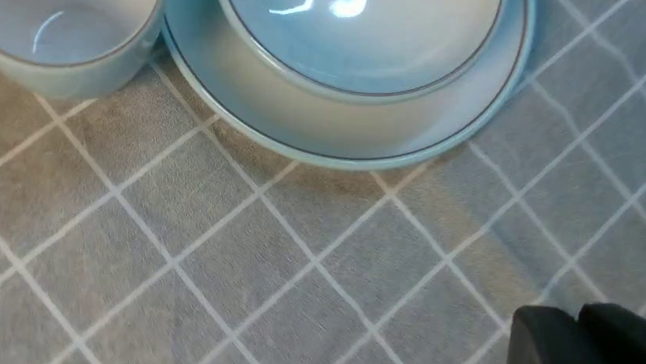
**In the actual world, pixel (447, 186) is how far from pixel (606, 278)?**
8.7 cm

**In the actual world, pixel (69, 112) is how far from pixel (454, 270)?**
18.5 cm

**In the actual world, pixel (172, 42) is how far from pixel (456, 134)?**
13.2 cm

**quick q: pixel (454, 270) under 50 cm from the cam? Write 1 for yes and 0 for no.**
1

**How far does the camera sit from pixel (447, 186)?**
33.0 cm

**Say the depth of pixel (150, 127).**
30.7 cm

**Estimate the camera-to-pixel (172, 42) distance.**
29.8 cm

